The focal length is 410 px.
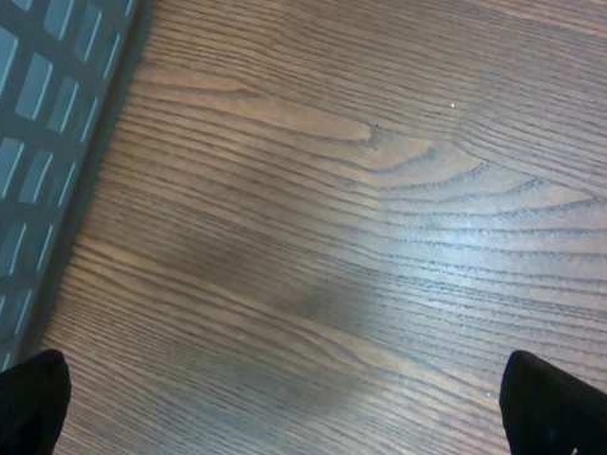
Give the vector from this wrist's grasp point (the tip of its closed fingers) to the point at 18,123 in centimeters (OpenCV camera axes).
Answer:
(-10.8, -7.6, 6.2)

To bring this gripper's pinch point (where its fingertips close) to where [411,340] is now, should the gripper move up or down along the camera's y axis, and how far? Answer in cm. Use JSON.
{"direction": "down", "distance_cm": 3.2}

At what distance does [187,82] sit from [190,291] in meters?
0.132

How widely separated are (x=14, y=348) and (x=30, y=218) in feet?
0.253

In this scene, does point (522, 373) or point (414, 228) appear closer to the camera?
point (522, 373)

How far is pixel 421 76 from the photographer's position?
9.90 inches

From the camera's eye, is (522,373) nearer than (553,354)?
Yes

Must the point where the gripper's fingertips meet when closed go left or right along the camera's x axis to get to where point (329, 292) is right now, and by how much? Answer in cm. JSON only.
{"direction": "right", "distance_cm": 2.2}

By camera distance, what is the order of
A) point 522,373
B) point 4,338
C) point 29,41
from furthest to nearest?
point 4,338, point 29,41, point 522,373

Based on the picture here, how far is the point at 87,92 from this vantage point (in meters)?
0.200

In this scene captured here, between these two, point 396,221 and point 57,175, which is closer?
point 57,175

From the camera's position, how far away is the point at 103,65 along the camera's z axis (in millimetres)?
206

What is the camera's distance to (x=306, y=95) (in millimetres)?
254

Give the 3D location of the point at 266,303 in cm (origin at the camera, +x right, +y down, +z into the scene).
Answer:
(-2.3, 4.6, 24.8)

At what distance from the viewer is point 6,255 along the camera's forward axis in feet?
0.584

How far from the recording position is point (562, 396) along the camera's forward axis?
0.075m

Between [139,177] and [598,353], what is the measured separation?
289mm

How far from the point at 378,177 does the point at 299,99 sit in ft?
0.226

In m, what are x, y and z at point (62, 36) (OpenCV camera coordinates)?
(-0.101, -0.081, 0.165)

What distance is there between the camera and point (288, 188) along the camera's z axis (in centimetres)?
25.1

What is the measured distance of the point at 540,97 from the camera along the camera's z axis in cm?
24.7

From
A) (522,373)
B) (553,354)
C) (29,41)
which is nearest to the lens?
(522,373)

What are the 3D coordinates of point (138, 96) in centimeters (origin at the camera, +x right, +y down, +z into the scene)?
(-10.7, -8.5, 25.9)

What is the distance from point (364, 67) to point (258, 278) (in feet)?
0.473

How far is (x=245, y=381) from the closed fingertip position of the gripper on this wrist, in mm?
165

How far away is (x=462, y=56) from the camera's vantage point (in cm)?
25.1

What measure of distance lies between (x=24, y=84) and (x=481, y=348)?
261 millimetres
